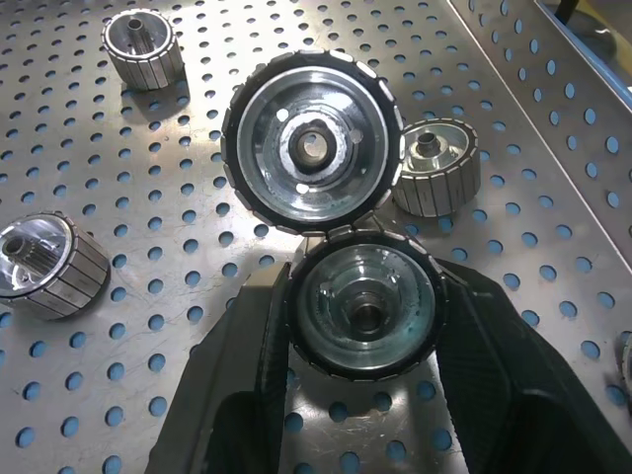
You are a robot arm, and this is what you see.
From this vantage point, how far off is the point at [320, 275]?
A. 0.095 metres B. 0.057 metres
A. 0.095 metres
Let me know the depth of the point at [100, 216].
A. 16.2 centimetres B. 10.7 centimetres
A. 16.2 centimetres
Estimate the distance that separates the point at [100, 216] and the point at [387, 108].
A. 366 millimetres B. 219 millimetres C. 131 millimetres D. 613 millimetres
C. 131 millimetres
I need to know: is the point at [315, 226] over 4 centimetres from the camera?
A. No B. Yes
B. Yes
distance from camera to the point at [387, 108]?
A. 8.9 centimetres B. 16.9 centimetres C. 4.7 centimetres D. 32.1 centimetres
A. 8.9 centimetres
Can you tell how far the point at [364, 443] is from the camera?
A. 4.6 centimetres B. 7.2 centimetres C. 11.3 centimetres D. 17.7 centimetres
C. 11.3 centimetres
